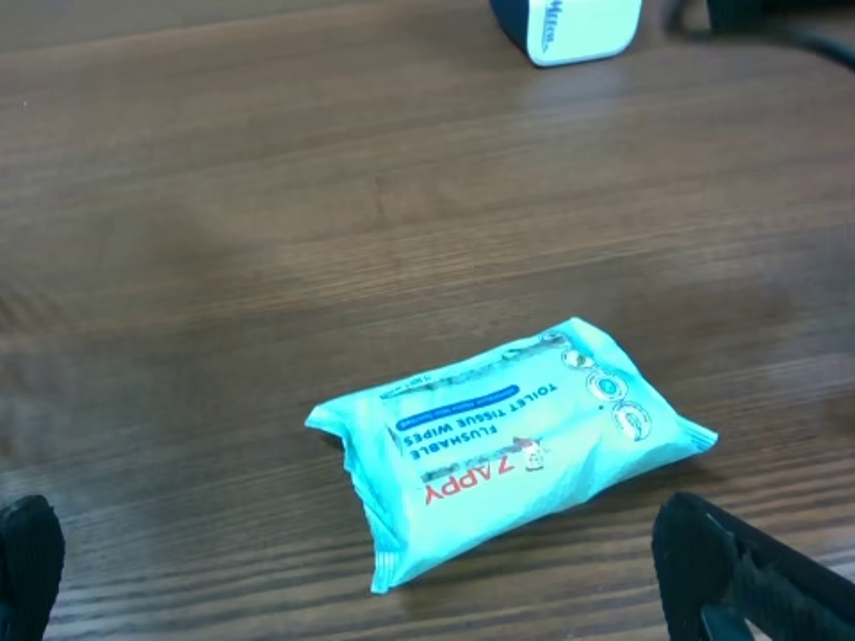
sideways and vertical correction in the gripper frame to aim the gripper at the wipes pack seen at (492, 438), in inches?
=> Right: 1.9 inches / down: 2.2 inches
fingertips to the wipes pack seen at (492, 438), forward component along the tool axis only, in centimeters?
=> 9.6 centimeters
